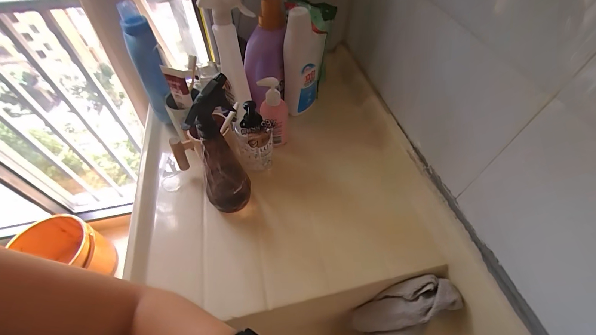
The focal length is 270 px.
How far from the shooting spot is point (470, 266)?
17.31 inches

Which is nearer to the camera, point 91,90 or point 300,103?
point 300,103

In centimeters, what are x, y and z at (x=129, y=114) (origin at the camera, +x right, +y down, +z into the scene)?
(-67.8, -21.2, 106.5)

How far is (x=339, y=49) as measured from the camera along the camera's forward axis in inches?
33.99

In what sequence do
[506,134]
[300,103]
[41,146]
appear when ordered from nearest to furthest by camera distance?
1. [506,134]
2. [300,103]
3. [41,146]

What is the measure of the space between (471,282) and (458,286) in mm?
22

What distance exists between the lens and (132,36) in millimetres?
519

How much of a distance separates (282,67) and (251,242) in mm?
391

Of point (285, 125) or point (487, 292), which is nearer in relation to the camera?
point (487, 292)

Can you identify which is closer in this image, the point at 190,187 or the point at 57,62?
the point at 190,187

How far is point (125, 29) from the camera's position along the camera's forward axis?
0.515 metres

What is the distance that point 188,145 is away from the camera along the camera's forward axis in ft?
1.721

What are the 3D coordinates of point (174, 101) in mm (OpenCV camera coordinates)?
(-259, -138, 557)

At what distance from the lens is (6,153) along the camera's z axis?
1.068 metres

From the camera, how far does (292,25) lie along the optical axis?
0.534 metres

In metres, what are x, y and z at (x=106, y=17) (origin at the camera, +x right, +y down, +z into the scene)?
(-0.433, -0.338, 0.599)

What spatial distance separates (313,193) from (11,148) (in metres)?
1.320

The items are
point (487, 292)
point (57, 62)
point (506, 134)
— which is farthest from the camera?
point (57, 62)

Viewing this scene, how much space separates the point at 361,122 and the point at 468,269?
1.284 feet

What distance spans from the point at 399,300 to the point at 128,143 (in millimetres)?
1175

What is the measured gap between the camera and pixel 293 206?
0.535 meters

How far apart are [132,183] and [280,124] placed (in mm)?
1191

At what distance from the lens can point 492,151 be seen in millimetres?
386
